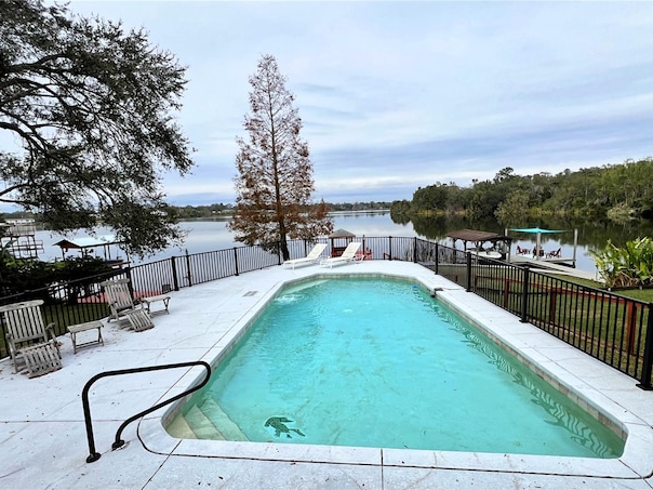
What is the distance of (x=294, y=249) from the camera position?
1695 centimetres

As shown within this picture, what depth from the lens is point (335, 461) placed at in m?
2.56

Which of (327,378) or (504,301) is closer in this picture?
(327,378)

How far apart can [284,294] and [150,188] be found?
15.1 ft

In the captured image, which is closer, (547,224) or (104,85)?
(104,85)

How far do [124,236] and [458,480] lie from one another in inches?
328

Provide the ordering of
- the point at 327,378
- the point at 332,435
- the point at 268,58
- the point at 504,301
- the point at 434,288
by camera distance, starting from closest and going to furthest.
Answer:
the point at 332,435
the point at 327,378
the point at 504,301
the point at 434,288
the point at 268,58

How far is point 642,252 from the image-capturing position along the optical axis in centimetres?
887

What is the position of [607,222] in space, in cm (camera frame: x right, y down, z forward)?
(3861, -315, 4338)

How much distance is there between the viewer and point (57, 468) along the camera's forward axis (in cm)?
259

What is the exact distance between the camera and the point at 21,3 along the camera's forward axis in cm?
603

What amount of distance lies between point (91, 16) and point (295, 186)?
829 cm

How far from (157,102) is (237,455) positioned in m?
8.41

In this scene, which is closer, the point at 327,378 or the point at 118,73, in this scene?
the point at 327,378

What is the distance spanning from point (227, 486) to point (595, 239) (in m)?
37.9

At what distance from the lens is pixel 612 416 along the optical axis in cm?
293

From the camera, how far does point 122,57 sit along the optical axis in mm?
7406

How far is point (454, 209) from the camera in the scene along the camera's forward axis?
70.8 metres

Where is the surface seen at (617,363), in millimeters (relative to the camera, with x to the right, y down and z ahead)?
(3573, 1456, 3864)

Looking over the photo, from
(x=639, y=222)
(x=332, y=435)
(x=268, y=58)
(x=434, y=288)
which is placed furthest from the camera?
(x=639, y=222)

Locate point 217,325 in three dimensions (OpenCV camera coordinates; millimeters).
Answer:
(-2090, 1536, 6198)

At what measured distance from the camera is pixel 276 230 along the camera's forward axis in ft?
47.0

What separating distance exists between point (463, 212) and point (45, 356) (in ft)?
243
